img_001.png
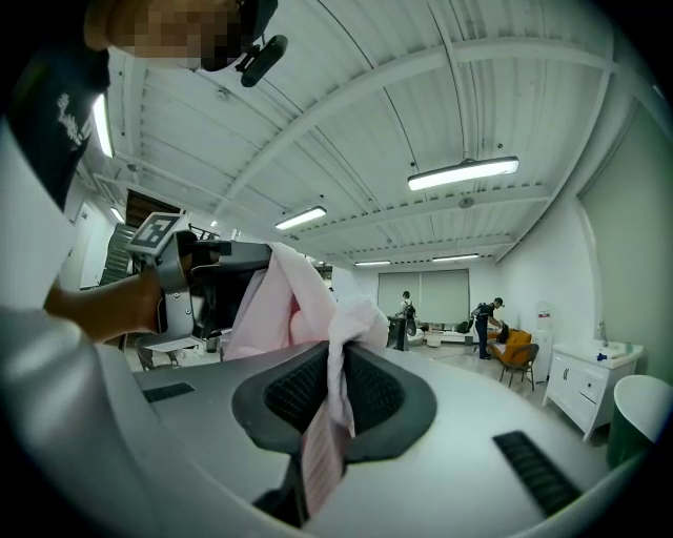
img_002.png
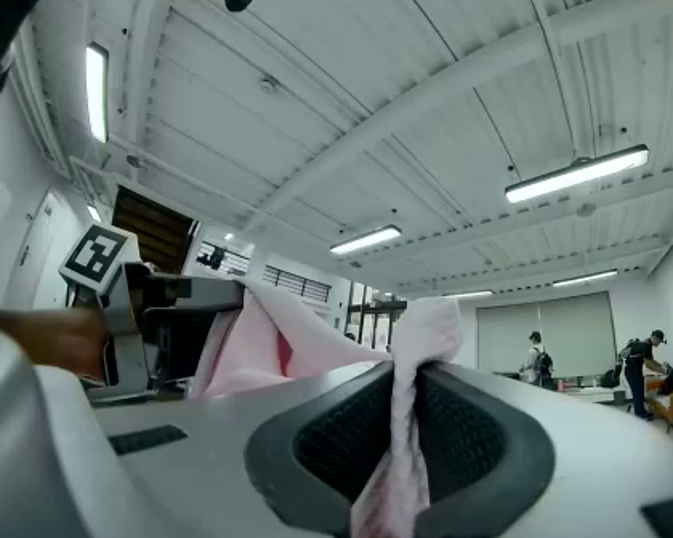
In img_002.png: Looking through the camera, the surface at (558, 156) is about 4.5 feet away.
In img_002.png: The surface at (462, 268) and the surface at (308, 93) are 13.0 feet apart.
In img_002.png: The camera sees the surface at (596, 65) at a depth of 2.0 feet.
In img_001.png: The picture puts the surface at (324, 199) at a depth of 8.6 feet.
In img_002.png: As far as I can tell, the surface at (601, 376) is 9.7 feet from the camera.
